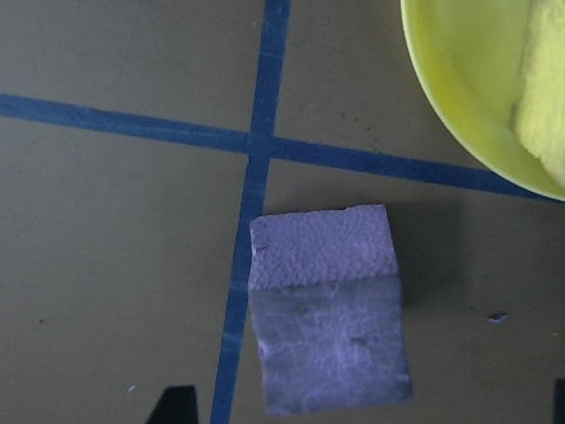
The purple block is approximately 56 mm in width.
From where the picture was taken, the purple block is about 219 mm away.
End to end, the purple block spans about 82 mm.
